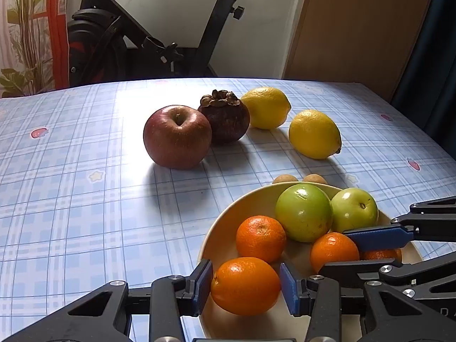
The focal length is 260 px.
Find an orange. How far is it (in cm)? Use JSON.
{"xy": [246, 286], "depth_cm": 13.7}
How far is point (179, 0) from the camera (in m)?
0.968
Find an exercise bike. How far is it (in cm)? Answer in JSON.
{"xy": [127, 45], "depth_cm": 91.5}
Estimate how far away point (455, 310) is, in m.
0.086
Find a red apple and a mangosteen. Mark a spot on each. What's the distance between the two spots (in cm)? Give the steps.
Red apple: pixel (177, 137), depth: about 22.3 cm
Mangosteen: pixel (225, 116), depth: about 27.0 cm
Difference across the image: about 5.2 cm
Depth difference = 27.0 - 22.3 = 4.7 cm
Straight-line distance = sqrt(difference across the image^2 + depth difference^2) = sqrt(5.2^2 + 4.7^2) = 7.0 cm
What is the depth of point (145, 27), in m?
1.049
